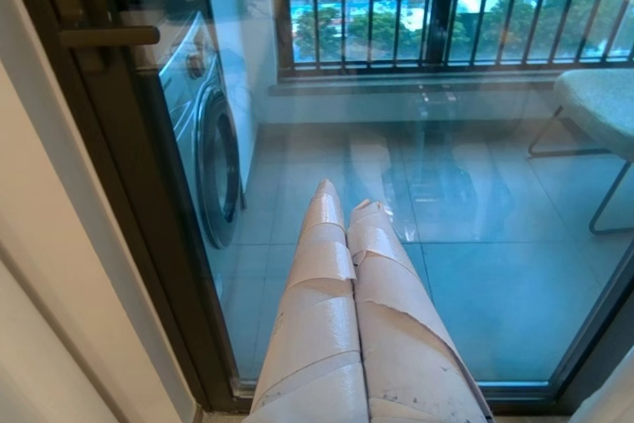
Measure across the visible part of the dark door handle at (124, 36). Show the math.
True span ≈ 12.2 cm
Edges: (60, 38), (160, 35)
Span in the image = sqrt((160 - 60)^2 + (38 - 35)^2) = 100 px
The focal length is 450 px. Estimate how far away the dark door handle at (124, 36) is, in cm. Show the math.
Distance from the camera = focal length * true span / span in the image = 450 * 12.2 / 100 = 54.9 cm
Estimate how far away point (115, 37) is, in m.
0.520
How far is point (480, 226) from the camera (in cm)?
82.3
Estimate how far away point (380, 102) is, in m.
0.664
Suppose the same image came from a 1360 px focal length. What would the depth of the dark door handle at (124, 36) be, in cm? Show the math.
Distance from the camera = focal length * true span / span in the image = 1360 * 12.2 / 100 = 165.9 cm
